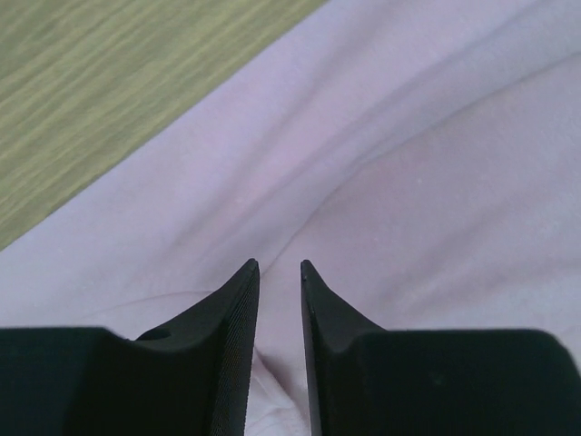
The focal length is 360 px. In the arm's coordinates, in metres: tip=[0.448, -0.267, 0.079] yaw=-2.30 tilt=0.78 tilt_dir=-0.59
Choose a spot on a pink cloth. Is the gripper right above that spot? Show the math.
Pink cloth: at (394, 147)
Going straight down, the gripper lands at: (293, 247)
Error right in the picture ≈ 0.053 m
Error up in the picture ≈ 0.053 m
Picture right, in the arm's axes = (cos(yaw), sin(yaw)) = (cos(-2.30), sin(-2.30)) = (-0.666, -0.746)
Picture up, in the arm's axes = (-sin(yaw), cos(yaw)) = (0.746, -0.666)
Move = error right · picture right + error up · picture up = 0.053 · (-0.666, -0.746) + 0.053 · (0.746, -0.666) = (0.004, -0.075) m
Goal = tip + move = (0.448, -0.267) + (0.004, -0.075) = (0.452, -0.342) m
Distance to move = √(0.004² + (-0.075)²) = 0.075 m
Lined up (within 0.02 m)? 0.075 ≥ 0.02, so no
